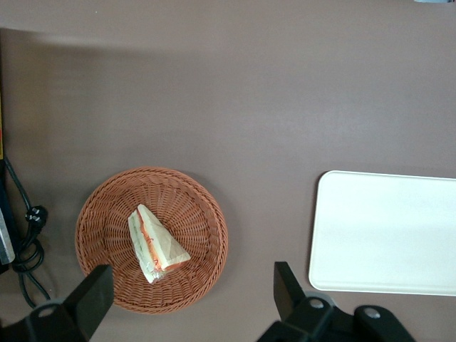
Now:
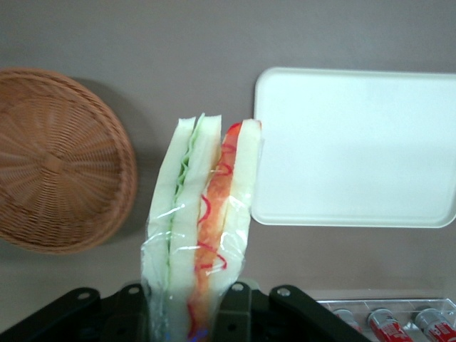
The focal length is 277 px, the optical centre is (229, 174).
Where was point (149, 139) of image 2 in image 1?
[232, 218]
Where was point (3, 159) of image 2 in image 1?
[114, 231]
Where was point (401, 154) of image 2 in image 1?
[426, 235]
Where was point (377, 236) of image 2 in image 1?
[411, 303]
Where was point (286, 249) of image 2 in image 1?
hidden
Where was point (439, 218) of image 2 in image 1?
out of view
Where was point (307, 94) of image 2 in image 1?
[355, 188]
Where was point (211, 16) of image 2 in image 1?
[288, 132]
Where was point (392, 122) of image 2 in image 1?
[419, 211]
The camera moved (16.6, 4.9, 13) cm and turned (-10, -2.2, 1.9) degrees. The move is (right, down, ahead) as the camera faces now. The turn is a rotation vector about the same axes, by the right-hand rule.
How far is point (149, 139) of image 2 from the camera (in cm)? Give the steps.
Match in image 1: (232, 218)
Lens distortion: small
Without the rotation = (232, 218) rotated by (10, 2.2, -1.9) degrees = (243, 169)
Parallax in x = 243 - 149 = 94 px
Pixels from centre = 243 - 229 = 14 px
Depth = (focal length * move right - pixels from centre * move ahead) / parallax = (277 * 16.6 - 14 * 13) / 94 = (4598.2 - 182) / 94 = 4416.2 / 94 = 47.0 cm
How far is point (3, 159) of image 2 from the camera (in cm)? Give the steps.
Match in image 1: (114, 231)
Lens distortion: small
Without the rotation = (114, 231) rotated by (10, 2.2, -1.9) degrees = (130, 185)
Parallax in x = 130 - 3 = 127 px
Pixels from centre = 130 - 229 = -99 px
Depth = (focal length * move right - pixels from centre * move ahead) / parallax = (277 * 16.6 - (-99) * 13) / 127 = (4598.2 - (-1287)) / 127 = 5885.2 / 127 = 46.3 cm
